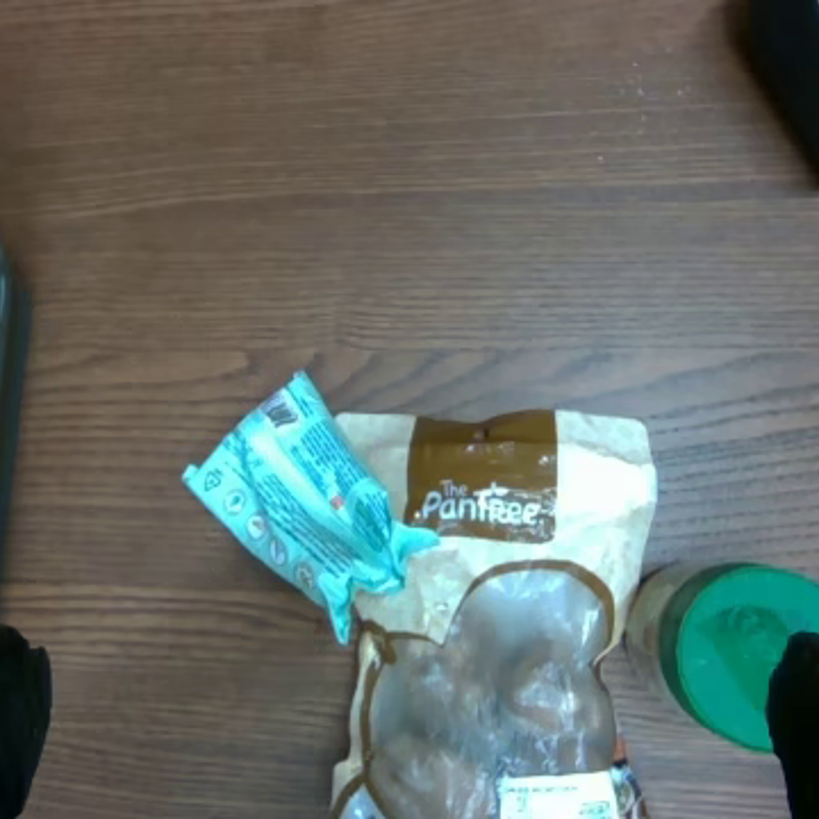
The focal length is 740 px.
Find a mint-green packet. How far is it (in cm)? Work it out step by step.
Position in the image: (283, 481)
Edges: (261, 560), (362, 468)
Size in pixels = sqrt((362 - 261)^2 + (560 - 468)^2) = 137 px
Actual size: about 6.1 cm
Depth = focal length * actual size / size in pixels = 740 * 6.1 / 137 = 32.9 cm
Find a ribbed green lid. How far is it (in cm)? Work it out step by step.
Position in the image: (747, 604)
Edges: (687, 710), (808, 580)
Size in pixels = sqrt((808 - 687)^2 + (710 - 580)^2) = 178 px
Actual size: about 6.4 cm
Depth = focal length * actual size / size in pixels = 740 * 6.4 / 178 = 26.6 cm
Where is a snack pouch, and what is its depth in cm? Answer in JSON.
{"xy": [485, 738], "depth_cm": 30.9}
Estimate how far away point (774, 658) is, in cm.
26.2
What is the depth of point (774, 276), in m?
0.373
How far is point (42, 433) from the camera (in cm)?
39.1
